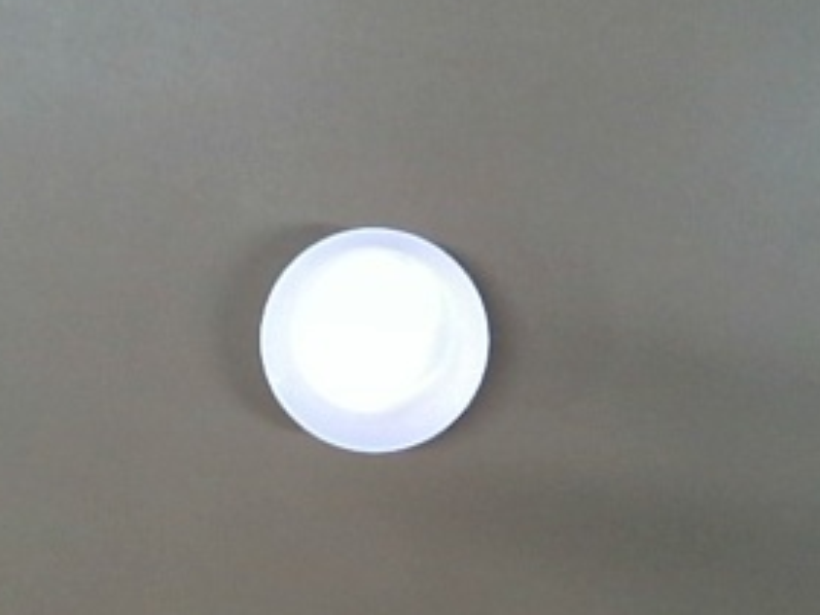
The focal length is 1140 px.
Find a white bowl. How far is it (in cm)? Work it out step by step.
Position in the image: (377, 333)
Edges: (272, 290), (473, 390)
Span in pixels = √((473 − 272)² + (390 − 290)²) = 225 px
Real span ≈ 12.4 cm
Depth = focal length × real span / span in pixels = 1140 × 12.4 / 225 = 62.8 cm
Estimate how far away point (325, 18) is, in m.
0.620
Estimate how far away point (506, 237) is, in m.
0.629
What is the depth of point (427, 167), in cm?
62.7
